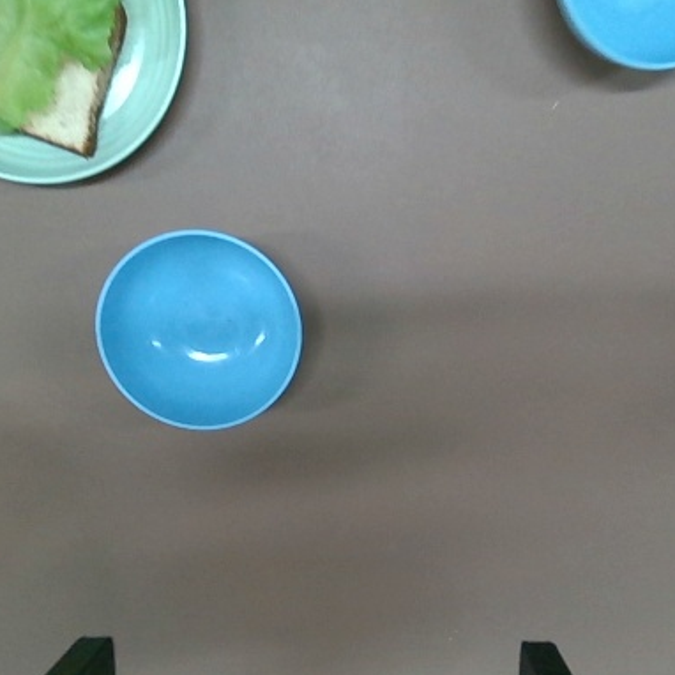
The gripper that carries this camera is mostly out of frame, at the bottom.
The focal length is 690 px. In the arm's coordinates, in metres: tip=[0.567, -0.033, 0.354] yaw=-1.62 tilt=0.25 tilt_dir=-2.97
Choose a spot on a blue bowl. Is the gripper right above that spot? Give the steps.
Blue bowl: pixel (200, 329)
Where the gripper would land: (322, 323)
Gap right in the image ≈ -0.086 m
Gap up in the image ≈ 0.003 m
Image right, in the arm's axes = (cos(yaw), sin(yaw)) = (cos(-1.62), sin(-1.62)) = (-0.049, -0.999)
Image up, in the arm's axes = (-sin(yaw), cos(yaw)) = (0.999, -0.049)
Move = gap right · image right + gap up · image up = -0.086 · (-0.049, -0.999) + 0.003 · (0.999, -0.049) = (0.007, 0.086) m
Goal = tip + move = (0.567, -0.033) + (0.007, 0.086) = (0.574, 0.053) m
Distance to move = √(0.007² + 0.086²) = 0.086 m
Lined up (within 0.02 m)? 0.086 ≥ 0.02, so no
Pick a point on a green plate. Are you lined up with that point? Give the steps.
Green plate: pixel (158, 64)
Where the gripper would land: (322, 323)
Gap right in the image ≈ -0.101 m
Gap up in the image ≈ 0.175 m
Image right, in the arm's axes = (cos(yaw), sin(yaw)) = (cos(-1.62), sin(-1.62)) = (-0.049, -0.999)
Image up, in the arm's axes = (-sin(yaw), cos(yaw)) = (0.999, -0.049)
Move = gap right · image right + gap up · image up = -0.101 · (-0.049, -0.999) + 0.175 · (0.999, -0.049) = (0.180, 0.092) m
Goal = tip + move = (0.567, -0.033) + (0.180, 0.092) = (0.747, 0.059) m
Distance to move = √(0.180² + 0.092²) = 0.202 m
Lined up (within 0.02 m)? 0.202 ≥ 0.02, so no
